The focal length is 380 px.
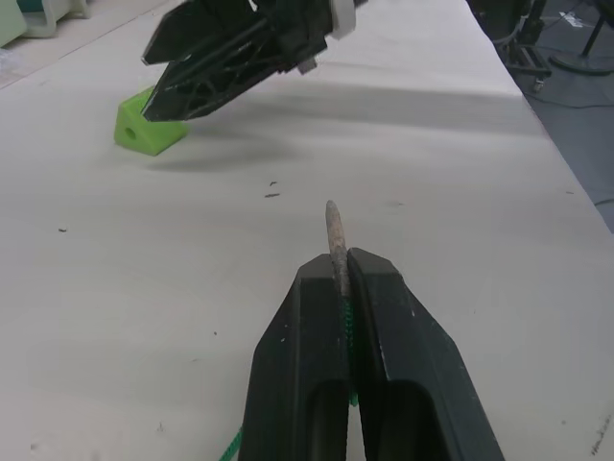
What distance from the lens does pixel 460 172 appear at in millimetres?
210

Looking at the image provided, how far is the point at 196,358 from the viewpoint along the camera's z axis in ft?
0.41

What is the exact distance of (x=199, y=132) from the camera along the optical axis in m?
0.24

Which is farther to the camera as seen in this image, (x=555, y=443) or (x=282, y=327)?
(x=555, y=443)

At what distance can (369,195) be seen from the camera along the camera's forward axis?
191mm

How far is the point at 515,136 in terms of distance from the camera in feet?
0.80

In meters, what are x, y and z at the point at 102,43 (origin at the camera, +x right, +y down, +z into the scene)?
(-0.199, -0.182, 0.367)

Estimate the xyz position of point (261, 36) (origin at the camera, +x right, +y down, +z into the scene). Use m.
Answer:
(-0.022, -0.094, 0.183)

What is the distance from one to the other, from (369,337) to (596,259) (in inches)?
5.97

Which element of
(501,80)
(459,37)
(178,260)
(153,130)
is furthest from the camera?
(459,37)

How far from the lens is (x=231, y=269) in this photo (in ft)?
0.50

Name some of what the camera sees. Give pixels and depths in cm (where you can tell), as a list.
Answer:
- block (149, 129): 21.0 cm
- lace (334, 236)

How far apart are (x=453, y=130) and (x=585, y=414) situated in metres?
0.18

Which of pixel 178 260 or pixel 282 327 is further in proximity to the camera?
pixel 178 260

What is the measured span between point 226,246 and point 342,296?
9.1 centimetres

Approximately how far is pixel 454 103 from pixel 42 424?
11.57 inches

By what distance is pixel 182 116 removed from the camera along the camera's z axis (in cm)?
20.1

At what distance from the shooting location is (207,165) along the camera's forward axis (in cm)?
20.9
